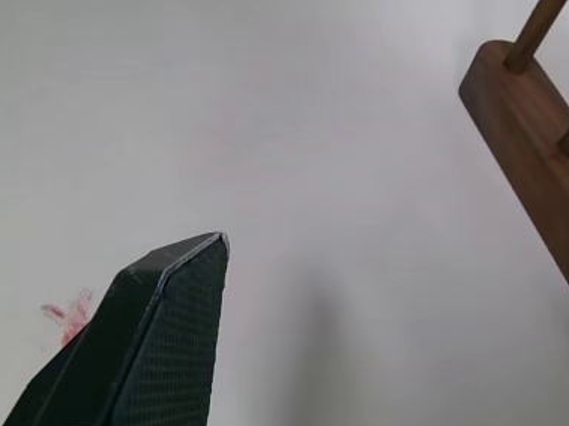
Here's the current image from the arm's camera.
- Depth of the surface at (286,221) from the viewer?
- approx. 0.170m
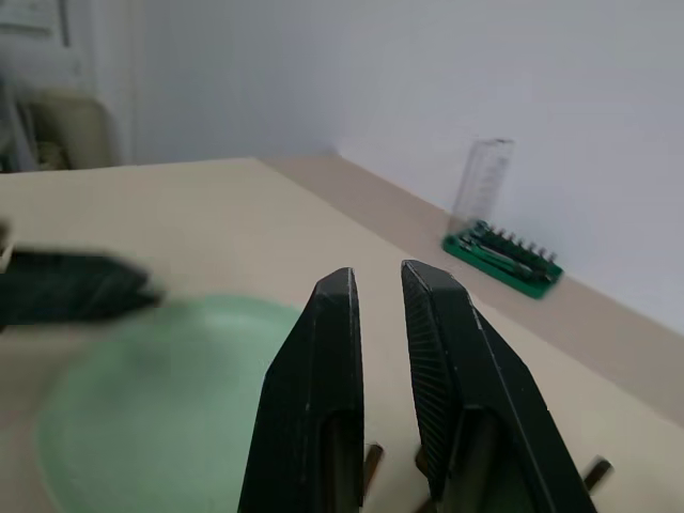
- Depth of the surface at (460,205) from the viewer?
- approx. 0.672m
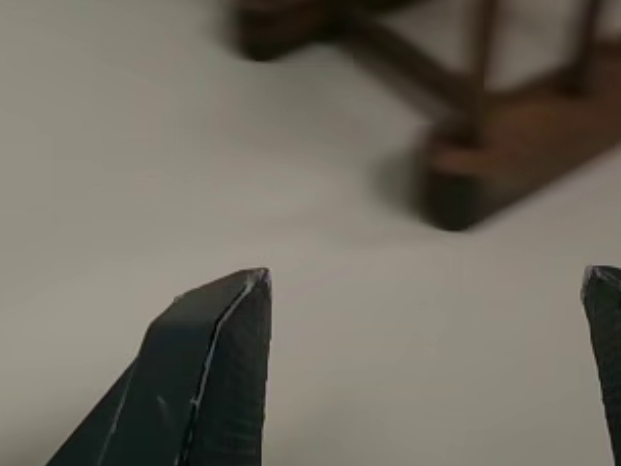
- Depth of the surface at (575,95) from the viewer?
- approx. 0.211m
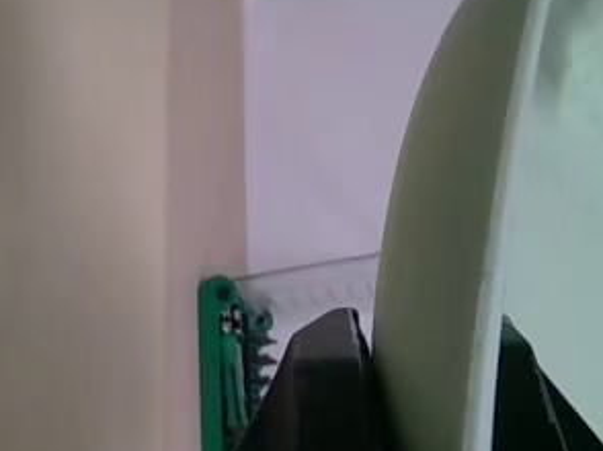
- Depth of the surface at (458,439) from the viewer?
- approx. 0.063m
